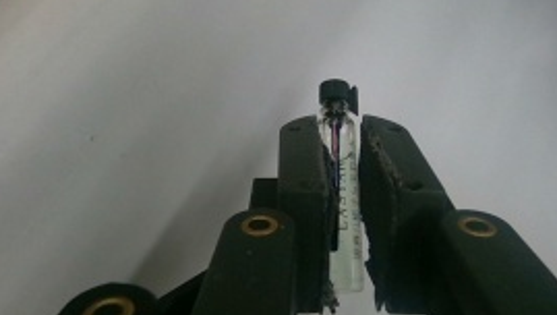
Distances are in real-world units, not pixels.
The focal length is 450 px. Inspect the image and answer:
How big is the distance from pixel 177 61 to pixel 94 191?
0.055 meters

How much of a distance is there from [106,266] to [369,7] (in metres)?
0.137

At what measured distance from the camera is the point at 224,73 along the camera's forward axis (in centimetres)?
16.5

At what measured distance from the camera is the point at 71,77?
0.161m

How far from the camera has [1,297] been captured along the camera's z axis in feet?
0.437

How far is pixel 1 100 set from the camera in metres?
0.156

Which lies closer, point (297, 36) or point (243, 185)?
point (243, 185)

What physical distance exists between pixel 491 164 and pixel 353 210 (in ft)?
0.313

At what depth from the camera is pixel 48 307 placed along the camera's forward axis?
0.133 meters

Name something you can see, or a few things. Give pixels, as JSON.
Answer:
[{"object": "tiny black-capped glass vial", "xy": [342, 189]}]

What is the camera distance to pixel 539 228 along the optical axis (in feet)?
0.492

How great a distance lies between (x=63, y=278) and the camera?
136 mm

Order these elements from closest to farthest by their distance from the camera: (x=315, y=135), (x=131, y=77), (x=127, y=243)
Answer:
(x=315, y=135) < (x=127, y=243) < (x=131, y=77)

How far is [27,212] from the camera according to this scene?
14.2 centimetres

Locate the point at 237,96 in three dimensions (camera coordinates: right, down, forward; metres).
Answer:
(-0.015, -0.022, 0.162)

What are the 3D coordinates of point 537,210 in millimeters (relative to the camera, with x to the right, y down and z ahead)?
(90, 18, 152)

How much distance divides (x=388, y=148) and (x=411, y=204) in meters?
0.017

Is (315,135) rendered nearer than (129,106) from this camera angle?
Yes
